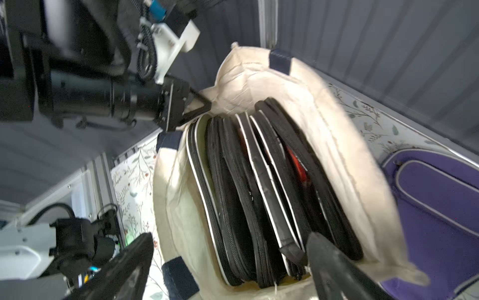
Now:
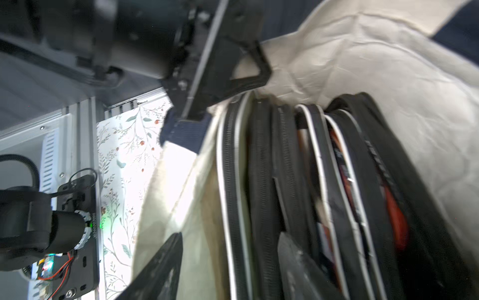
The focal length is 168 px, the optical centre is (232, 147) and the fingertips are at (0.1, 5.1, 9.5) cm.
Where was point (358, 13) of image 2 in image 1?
[240, 63]
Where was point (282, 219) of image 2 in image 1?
[230, 175]
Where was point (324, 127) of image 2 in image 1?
[248, 121]
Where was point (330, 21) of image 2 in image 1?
[229, 70]
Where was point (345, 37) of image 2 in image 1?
[243, 73]
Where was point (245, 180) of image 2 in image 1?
[207, 160]
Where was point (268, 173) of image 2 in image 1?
[218, 154]
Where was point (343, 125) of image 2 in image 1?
[258, 118]
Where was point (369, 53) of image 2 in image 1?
[258, 78]
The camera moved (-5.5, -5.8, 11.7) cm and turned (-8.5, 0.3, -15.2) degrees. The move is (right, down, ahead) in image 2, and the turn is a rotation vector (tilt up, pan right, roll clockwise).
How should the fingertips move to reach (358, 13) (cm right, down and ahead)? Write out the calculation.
In image 1: (240, 63)
Lens distortion: small
Corrected for the turn = (240, 63) rotated by (8.5, -0.3, 15.2) degrees = (267, 35)
Parallax in x = 267 - 358 = -91 px
Pixels from centre = 267 - 232 = 35 px
Depth = (focal length * move right - pixels from centre * move ahead) / parallax = (168 * (-5.5) - 35 * 11.7) / (-91) = (-924 - 409.5) / (-91) = -1333.5 / (-91) = 14.7 cm
Right of the camera: about 11.0 cm
Down from the camera: about -11.0 cm
Offset = (right, down, depth) - fingertips = (11.0, -11.0, 14.7) - (0.1, 5.1, 9.5) = (10.9, -16.1, 5.2) cm
Would closing now pinch that exact spot? no
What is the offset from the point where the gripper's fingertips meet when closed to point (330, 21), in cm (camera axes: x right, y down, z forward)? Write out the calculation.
In image 1: (229, 70)
Lens distortion: small
Corrected for the turn = (229, 70) rotated by (8.5, -0.3, 15.2) degrees = (253, 40)
Parallax in x = 253 - 330 = -77 px
Pixels from centre = 253 - 232 = 21 px
Depth = (focal length * move right - pixels from centre * move ahead) / parallax = (168 * (-5.5) - 21 * 11.7) / (-77) = (-924 - 245.7) / (-77) = -1169.7 / (-77) = 15.2 cm
Right of the camera: about 8.9 cm
Down from the camera: about -10.6 cm
Offset = (right, down, depth) - fingertips = (8.9, -10.6, 15.2) - (0.1, 5.1, 9.5) = (8.8, -15.7, 5.7) cm
Would closing now pinch that exact spot? no
